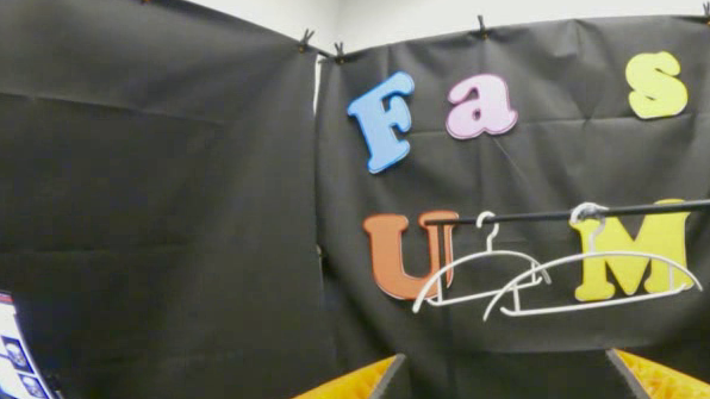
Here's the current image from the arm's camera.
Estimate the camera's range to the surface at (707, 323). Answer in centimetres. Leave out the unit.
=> 61
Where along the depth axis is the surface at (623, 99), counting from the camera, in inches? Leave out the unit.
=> 32
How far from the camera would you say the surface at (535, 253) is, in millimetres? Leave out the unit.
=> 886
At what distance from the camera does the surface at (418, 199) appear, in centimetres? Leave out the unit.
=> 111
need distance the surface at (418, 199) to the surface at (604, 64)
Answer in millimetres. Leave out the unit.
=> 722
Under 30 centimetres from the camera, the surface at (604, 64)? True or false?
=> false
